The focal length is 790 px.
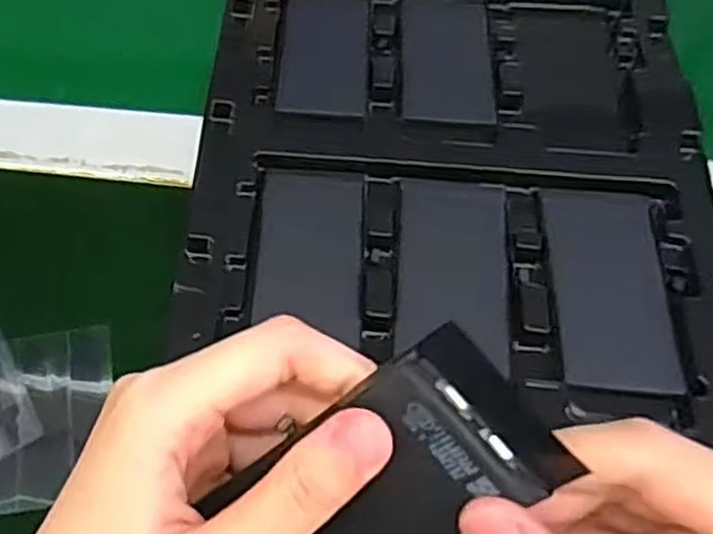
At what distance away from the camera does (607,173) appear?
1.207ft

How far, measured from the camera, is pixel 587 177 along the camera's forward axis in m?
0.37

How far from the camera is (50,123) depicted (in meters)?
0.37

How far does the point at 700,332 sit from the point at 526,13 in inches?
7.28

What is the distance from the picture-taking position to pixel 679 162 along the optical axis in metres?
0.37

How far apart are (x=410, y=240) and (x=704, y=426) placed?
123 millimetres

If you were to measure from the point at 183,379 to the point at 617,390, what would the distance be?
0.607 feet

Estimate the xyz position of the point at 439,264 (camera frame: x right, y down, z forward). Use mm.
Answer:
(31, -3, 339)

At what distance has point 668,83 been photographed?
39.9 centimetres

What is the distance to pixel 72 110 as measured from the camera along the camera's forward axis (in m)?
0.38

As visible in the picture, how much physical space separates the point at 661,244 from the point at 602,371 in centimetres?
6.5

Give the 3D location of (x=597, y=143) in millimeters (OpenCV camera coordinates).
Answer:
(104, -58, 377)

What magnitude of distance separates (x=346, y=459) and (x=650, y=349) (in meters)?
0.17

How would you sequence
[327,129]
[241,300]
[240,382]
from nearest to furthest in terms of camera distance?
[240,382] < [241,300] < [327,129]

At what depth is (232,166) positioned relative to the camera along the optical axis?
354mm

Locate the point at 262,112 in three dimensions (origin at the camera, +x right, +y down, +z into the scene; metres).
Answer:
(-0.046, -0.075, 0.370)

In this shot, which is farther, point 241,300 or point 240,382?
point 241,300

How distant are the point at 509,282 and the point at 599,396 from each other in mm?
53

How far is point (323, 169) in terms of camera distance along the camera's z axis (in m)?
0.36

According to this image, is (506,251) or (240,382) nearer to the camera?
(240,382)

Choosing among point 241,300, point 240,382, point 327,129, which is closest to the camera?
point 240,382

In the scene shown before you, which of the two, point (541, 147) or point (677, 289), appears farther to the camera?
point (541, 147)

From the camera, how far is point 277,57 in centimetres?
39.1
